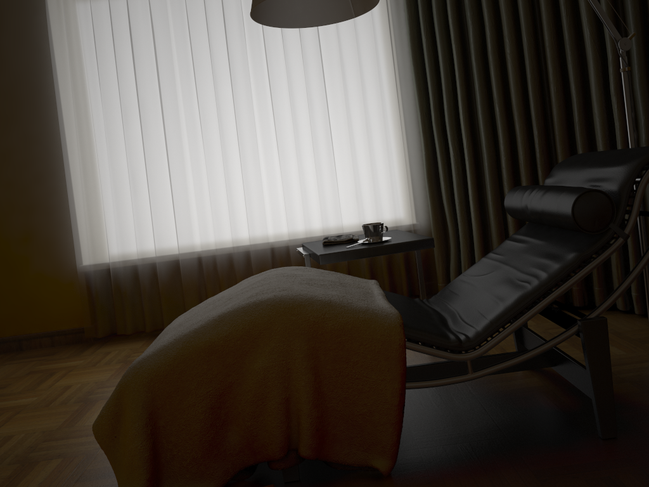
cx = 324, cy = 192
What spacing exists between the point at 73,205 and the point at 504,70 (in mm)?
2598

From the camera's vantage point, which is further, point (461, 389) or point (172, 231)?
point (172, 231)

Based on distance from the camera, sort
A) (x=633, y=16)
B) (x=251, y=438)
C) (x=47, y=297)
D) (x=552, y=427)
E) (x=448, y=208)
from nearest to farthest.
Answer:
(x=251, y=438), (x=552, y=427), (x=633, y=16), (x=448, y=208), (x=47, y=297)

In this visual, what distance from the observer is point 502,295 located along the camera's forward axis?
1701 mm

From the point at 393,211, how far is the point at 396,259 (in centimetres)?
29

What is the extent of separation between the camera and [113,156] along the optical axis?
3.35 metres

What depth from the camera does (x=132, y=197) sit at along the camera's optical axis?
3332mm

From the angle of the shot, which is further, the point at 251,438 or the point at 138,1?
the point at 138,1

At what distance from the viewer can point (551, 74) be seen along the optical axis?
2781 millimetres

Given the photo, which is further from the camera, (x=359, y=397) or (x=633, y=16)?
(x=633, y=16)

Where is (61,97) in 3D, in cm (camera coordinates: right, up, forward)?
(-157, 57, 334)

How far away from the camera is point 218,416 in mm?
1547

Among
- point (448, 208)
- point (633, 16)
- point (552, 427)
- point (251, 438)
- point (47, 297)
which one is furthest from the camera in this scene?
point (47, 297)

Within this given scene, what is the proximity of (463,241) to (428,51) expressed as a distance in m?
1.10

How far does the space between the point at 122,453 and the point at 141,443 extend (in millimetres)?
93

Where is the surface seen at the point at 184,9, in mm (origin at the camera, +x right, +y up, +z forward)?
(-840, 1095, 3348)

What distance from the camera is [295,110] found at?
3.37 metres

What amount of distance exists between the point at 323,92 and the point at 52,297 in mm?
2083

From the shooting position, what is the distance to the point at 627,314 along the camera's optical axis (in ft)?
8.80

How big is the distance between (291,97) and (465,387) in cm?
196

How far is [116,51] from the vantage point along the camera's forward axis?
333 centimetres

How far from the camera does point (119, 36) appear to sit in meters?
3.35

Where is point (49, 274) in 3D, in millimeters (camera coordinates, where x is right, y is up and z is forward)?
(-1690, -499, 3444)
